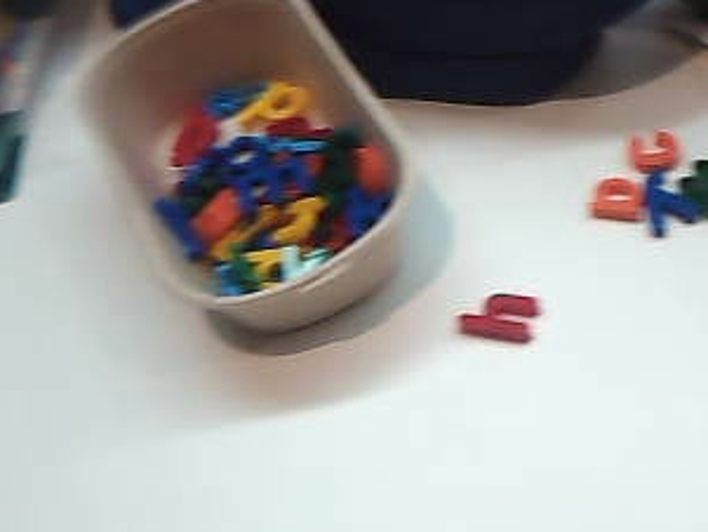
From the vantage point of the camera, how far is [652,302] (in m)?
0.428

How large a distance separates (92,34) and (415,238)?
266mm

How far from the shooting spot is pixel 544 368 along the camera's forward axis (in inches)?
16.46

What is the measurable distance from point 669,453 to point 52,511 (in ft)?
0.772

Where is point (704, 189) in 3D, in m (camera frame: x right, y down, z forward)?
(0.153, -0.034, 0.456)

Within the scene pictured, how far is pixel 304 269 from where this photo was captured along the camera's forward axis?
1.477 ft

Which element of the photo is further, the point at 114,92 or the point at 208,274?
the point at 114,92

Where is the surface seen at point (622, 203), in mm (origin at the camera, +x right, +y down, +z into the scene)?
(117, -28, 460)

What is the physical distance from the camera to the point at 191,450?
0.431 m

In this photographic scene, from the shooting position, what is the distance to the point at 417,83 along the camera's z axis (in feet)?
1.760

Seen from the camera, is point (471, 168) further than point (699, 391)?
Yes

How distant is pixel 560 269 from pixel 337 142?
0.116 m

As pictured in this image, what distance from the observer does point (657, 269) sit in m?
0.438

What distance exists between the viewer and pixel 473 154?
51.1cm

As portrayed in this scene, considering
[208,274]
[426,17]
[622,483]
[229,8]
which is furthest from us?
[229,8]

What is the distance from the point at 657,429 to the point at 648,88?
19.9 centimetres

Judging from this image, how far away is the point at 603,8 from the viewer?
471 millimetres

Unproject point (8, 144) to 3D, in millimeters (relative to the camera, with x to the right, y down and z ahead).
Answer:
(-171, -60, 571)

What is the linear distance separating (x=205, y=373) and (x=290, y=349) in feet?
0.118

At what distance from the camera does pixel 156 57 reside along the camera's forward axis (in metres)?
0.537

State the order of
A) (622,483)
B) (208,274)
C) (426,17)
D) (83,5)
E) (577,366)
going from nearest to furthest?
(622,483) → (577,366) → (208,274) → (426,17) → (83,5)

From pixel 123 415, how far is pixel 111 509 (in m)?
0.044

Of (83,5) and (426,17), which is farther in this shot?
(83,5)
